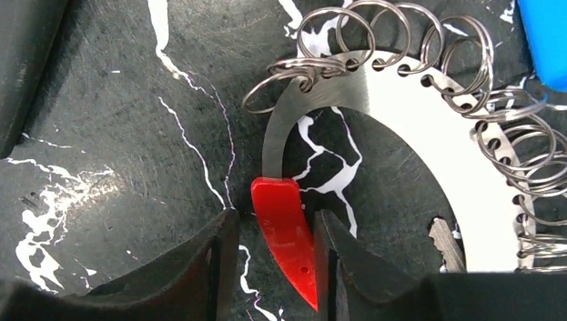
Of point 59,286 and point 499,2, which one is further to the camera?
point 59,286

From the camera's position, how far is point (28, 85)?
12.6cm

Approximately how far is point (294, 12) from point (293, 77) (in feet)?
0.065

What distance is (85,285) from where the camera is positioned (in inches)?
6.83

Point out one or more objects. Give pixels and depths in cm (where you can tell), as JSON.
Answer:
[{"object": "keyring", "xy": [308, 103]}, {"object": "blue-headed key", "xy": [561, 16], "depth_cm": 10.9}]

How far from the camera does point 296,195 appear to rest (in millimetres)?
140

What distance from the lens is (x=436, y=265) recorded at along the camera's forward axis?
158 mm

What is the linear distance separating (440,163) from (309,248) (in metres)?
0.057

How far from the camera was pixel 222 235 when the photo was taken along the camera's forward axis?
115 millimetres

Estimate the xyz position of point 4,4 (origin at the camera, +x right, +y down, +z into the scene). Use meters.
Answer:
(-0.077, -0.043, 0.111)

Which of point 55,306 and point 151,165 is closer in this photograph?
point 55,306

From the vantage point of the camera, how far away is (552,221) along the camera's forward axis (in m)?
0.140

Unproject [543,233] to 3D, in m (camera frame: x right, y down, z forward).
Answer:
(0.096, 0.027, 0.142)

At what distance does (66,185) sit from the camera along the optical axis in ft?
0.499

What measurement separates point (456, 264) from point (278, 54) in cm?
10.6

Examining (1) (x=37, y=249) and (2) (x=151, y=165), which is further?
(1) (x=37, y=249)

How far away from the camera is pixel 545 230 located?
0.465 feet

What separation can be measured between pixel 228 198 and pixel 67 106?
0.064m
